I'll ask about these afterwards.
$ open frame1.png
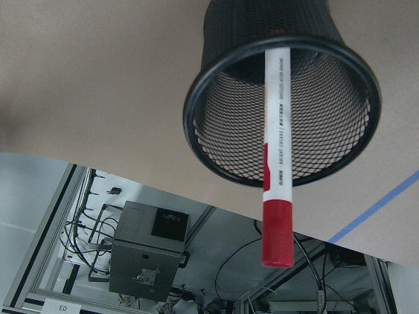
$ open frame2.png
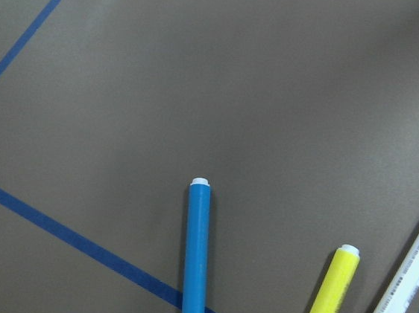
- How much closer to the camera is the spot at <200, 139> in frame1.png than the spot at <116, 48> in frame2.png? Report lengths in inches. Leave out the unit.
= 5.1
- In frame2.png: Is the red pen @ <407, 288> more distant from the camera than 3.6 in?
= Yes.
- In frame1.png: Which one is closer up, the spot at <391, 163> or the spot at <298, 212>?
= spot at <391, 163>
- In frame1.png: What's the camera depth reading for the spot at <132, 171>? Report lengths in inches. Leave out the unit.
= 13.3
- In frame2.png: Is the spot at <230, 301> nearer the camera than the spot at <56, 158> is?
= Yes.
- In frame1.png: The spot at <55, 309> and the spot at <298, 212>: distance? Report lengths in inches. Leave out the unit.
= 26.7
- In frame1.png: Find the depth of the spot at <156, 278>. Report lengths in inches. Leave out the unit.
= 62.9
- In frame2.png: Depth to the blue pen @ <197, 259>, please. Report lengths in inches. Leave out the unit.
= 9.2
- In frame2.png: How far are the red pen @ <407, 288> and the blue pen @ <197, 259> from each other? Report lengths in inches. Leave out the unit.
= 5.4
